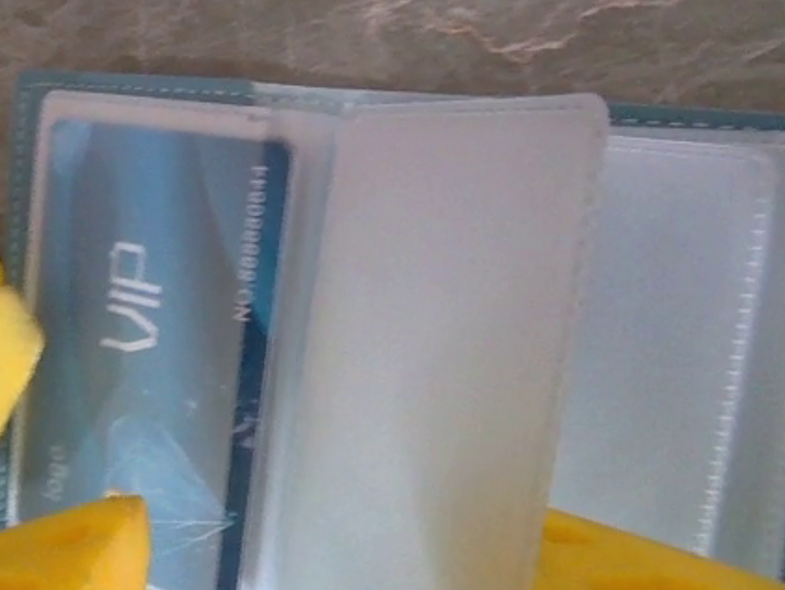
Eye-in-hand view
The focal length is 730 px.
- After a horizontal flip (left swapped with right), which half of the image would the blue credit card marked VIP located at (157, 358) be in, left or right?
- right
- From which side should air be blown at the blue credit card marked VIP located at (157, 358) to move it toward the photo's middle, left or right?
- left
